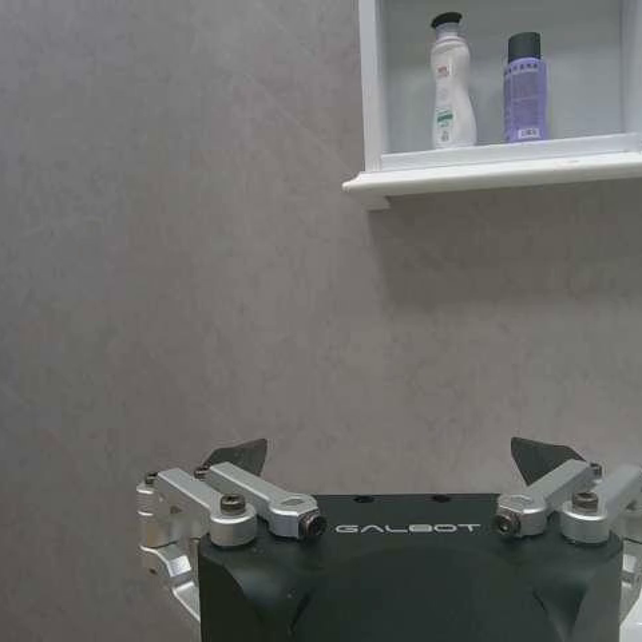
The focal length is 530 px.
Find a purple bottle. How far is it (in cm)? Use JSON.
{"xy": [526, 76], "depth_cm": 54.9}
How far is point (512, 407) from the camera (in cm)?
65.0
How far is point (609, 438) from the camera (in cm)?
62.9
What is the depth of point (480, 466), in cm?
66.5
